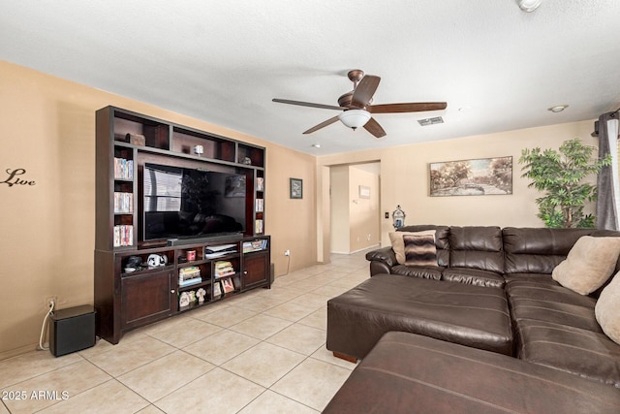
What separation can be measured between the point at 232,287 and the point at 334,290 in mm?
1462

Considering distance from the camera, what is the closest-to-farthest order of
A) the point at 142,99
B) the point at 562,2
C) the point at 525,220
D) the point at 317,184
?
the point at 562,2, the point at 142,99, the point at 525,220, the point at 317,184

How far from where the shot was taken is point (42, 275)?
2355 millimetres

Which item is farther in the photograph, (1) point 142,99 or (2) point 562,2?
(1) point 142,99

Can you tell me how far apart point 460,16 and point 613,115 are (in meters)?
2.98

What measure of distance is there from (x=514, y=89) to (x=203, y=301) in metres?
4.08

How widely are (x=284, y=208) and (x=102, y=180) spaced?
2921 mm

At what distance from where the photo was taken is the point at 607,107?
321 cm

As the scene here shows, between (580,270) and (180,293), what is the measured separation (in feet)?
12.5

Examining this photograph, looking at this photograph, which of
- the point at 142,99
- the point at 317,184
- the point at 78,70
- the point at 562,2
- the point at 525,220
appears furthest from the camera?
the point at 317,184

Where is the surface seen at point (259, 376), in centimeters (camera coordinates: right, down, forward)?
(-36, 121, 193)

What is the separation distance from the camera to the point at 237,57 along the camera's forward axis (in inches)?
84.9

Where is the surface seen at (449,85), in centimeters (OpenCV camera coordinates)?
(138, -120, 268)

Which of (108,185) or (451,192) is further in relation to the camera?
(451,192)

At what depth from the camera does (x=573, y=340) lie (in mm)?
1411

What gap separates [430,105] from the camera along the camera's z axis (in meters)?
2.23

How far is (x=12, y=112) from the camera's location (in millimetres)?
2221

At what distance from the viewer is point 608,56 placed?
7.08 feet

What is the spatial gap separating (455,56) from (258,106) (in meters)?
2.03

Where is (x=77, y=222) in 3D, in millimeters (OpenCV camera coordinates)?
(-2204, 147, 2570)

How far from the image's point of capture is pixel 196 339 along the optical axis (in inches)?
98.0

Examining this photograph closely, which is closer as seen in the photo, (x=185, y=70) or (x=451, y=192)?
(x=185, y=70)

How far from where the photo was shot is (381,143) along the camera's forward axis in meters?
4.94
